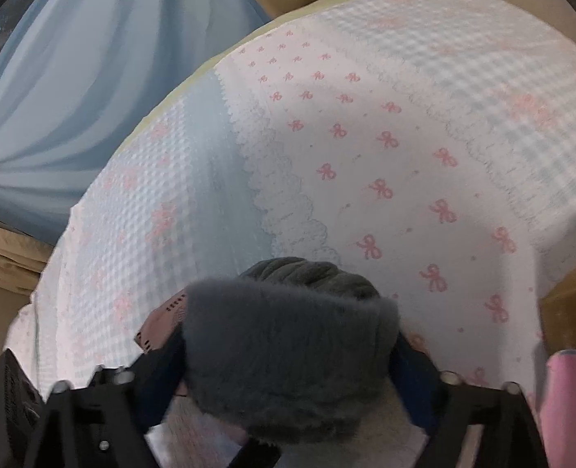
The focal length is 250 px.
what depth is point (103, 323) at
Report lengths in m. It's roughly 0.236 m from the lens.
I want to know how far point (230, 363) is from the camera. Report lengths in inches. Estimated at 3.1 in.
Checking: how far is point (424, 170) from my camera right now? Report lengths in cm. Roughly 13.3 cm.
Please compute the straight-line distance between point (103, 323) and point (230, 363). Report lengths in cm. They're about 27.0 cm apart.
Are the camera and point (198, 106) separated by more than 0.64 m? no
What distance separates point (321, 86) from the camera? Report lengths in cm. Around 20.4 cm.
